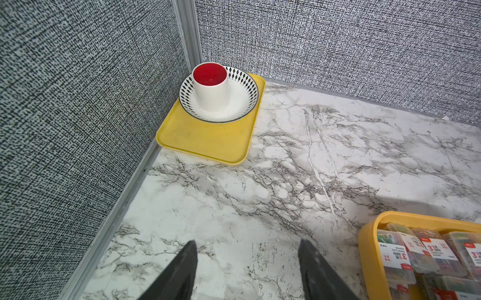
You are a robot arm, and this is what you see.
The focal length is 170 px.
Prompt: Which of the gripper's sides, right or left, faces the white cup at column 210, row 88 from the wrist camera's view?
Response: left

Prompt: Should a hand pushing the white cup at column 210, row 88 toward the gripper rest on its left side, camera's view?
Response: yes

